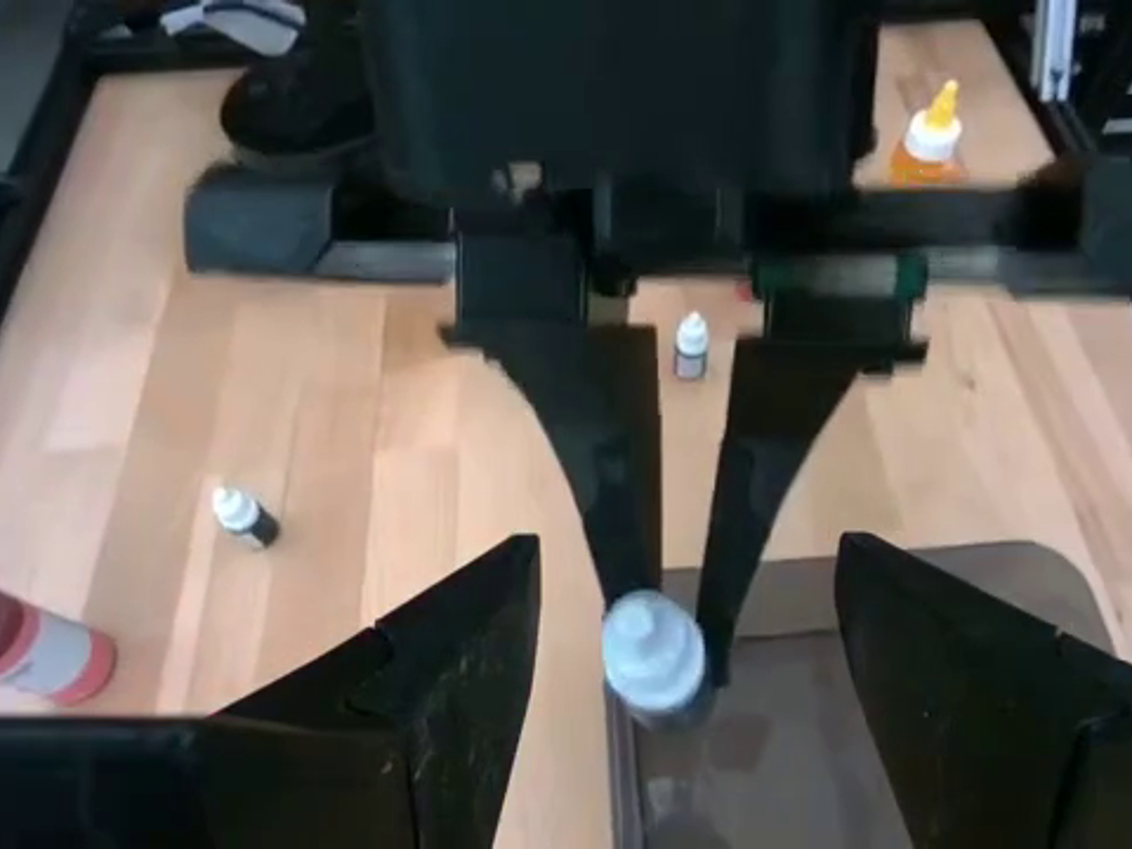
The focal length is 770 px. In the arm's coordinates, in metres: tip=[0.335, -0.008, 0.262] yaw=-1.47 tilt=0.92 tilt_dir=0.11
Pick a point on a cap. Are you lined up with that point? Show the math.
Cap: pixel (652, 654)
Spot straight below the gripper: (690, 618)
Gap right in the picture ≈ -0.007 m
Gap up in the picture ≈ -0.005 m
Picture right, in the arm's axes = (cos(yaw), sin(yaw)) = (cos(-1.47), sin(-1.47)) = (0.101, -0.995)
Picture up, in the arm's axes = (-sin(yaw), cos(yaw)) = (0.995, 0.101)
Move = gap right · picture right + gap up · picture up = -0.007 · (0.101, -0.995) + (-0.005) · (0.995, 0.101) = (-0.006, 0.006) m
Target = tip + move = (0.335, -0.008) + (-0.006, 0.006) = (0.329, -0.002) m
Distance to move = √((-0.006)² + 0.006²) = 0.008 m
Lined up (within 0.02 m)? 0.008 < 0.02, so yes
